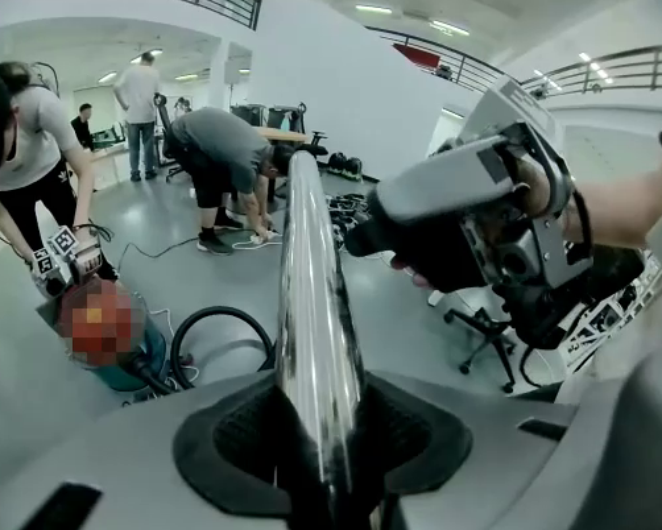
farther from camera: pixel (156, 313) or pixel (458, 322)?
It would be pixel (458, 322).
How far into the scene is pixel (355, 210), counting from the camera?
Its depth is about 2.13 m.
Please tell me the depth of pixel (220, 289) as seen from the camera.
Depth: 1.10 m.
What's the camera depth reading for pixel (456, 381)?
Roughly 0.96 m from the viewpoint.
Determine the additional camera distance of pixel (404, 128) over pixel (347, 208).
Close to 1.17 m.
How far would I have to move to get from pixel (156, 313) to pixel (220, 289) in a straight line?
Straight line: 0.40 m.
